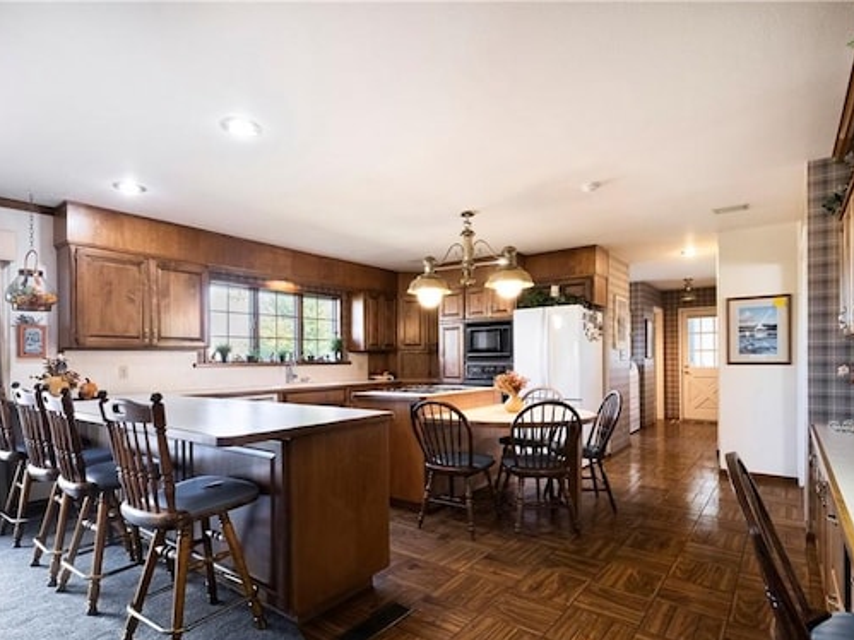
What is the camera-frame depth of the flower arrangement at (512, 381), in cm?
374.4
